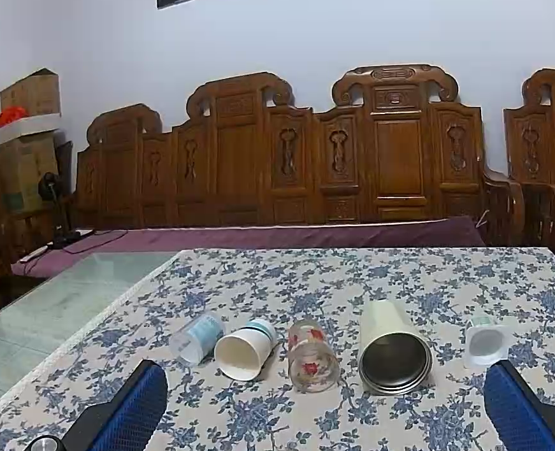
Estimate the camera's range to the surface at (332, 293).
0.74 meters
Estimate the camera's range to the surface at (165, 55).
1.81 meters
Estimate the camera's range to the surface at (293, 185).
1.66 meters
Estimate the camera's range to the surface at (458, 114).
1.42 meters
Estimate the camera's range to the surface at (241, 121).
1.73 meters
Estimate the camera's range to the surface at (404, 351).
0.46 meters
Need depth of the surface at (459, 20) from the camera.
1.35 meters
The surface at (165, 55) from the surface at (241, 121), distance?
0.58 meters
